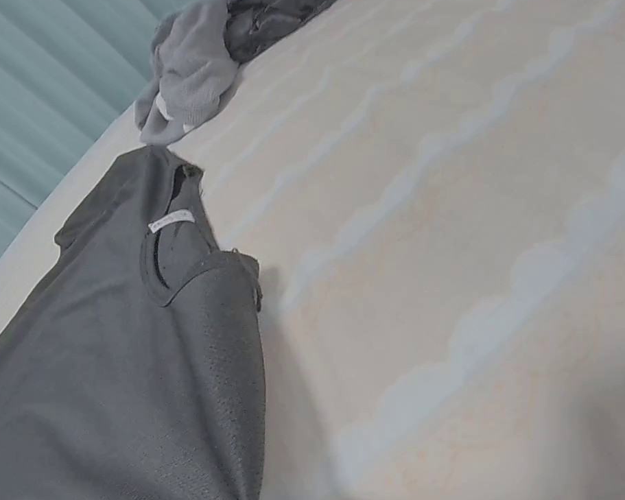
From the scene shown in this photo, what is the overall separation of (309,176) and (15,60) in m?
1.716

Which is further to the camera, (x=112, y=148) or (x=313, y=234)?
(x=112, y=148)

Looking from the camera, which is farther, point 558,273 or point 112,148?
point 112,148

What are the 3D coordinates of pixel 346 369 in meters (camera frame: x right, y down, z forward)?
(0.013, 0.041, 0.121)

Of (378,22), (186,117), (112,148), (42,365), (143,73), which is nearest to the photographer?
(42,365)

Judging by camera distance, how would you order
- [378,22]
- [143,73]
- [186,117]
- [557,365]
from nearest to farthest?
[557,365] → [378,22] → [186,117] → [143,73]

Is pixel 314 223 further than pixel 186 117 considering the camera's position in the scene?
No

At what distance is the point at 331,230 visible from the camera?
0.172 m

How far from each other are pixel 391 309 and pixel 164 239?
16.7 centimetres

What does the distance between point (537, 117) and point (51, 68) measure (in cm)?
175.1

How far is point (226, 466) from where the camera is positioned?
0.326 ft

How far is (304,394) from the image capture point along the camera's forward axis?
0.122 metres

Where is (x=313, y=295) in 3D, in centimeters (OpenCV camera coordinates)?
(0.1, 1.9, 15.2)

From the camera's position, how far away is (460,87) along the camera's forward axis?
0.193m

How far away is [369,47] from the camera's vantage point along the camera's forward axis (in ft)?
0.961

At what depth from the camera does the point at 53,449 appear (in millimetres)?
162

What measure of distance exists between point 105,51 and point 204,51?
1.294 meters

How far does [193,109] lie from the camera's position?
390 millimetres

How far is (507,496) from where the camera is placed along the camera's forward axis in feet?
0.243

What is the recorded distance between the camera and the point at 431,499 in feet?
0.266

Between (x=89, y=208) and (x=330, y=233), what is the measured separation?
36.7 cm

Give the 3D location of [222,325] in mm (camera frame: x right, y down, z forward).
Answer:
(-34, 28, 129)

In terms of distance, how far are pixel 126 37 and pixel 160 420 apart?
5.531 feet
